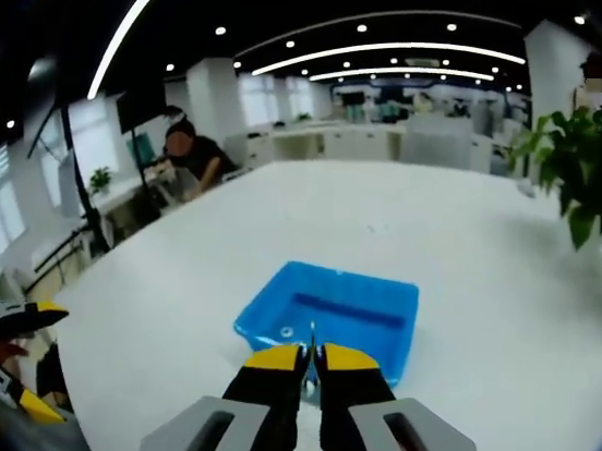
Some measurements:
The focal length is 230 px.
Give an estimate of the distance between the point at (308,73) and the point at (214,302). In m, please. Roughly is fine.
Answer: About 5.87 m.
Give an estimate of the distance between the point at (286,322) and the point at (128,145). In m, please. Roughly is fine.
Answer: About 1.95 m.
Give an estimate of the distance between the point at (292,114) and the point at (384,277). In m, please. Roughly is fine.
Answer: About 5.61 m.
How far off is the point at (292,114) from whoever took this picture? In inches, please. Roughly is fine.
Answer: 204 in from the camera.
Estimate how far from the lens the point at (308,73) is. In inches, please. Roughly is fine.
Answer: 187 in from the camera.
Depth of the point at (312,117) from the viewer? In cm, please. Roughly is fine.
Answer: It's 510 cm away.
